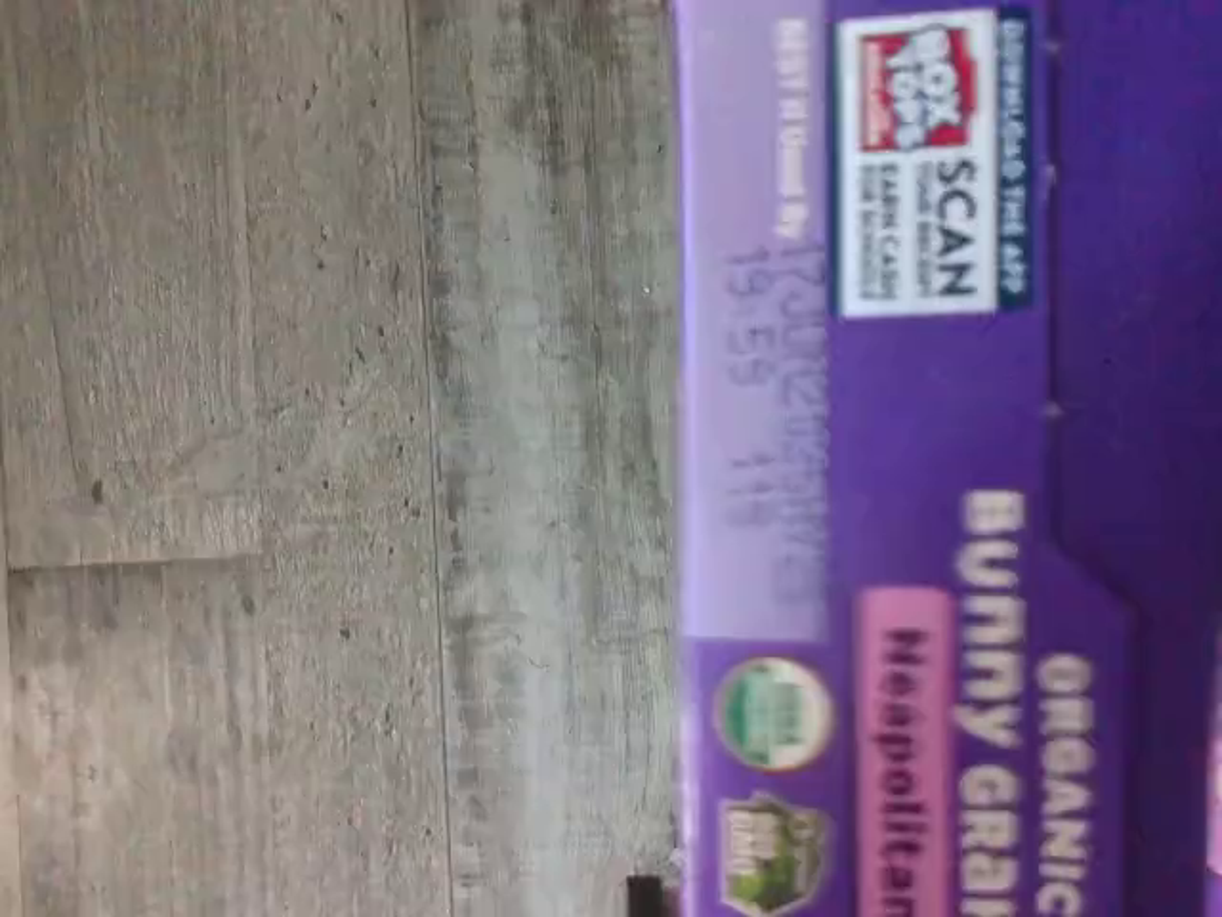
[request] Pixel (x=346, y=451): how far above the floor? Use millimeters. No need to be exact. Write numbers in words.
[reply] zero millimetres
